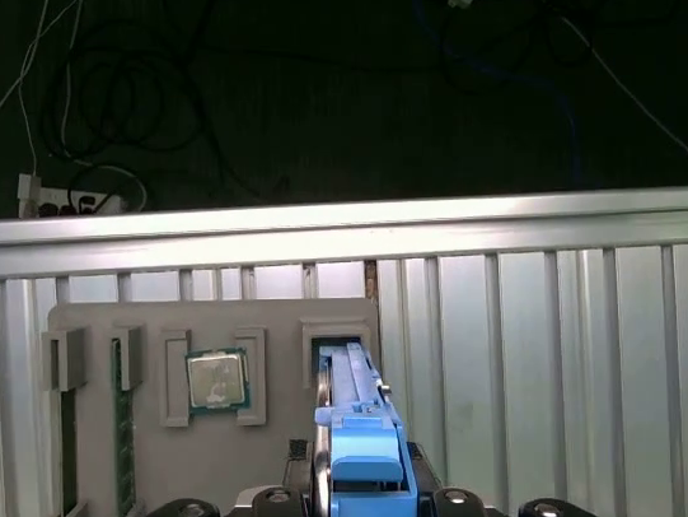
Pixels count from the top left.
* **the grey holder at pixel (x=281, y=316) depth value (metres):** 0.317
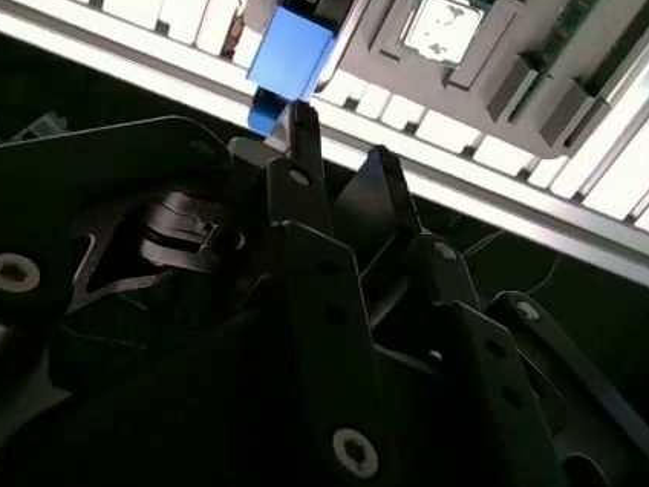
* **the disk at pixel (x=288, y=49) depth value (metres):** 0.183
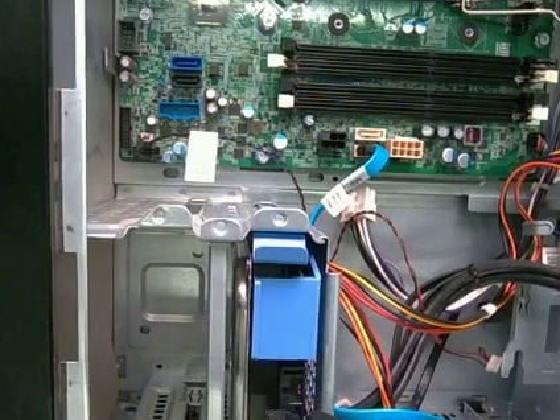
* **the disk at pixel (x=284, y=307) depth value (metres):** 0.162
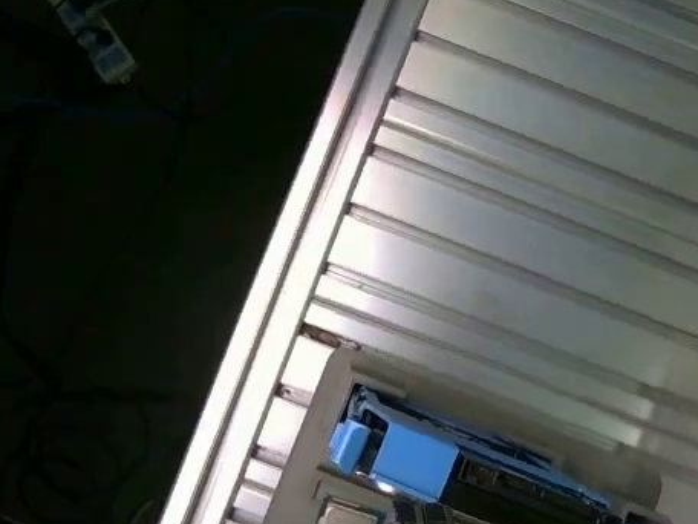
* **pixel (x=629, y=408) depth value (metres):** 0.361
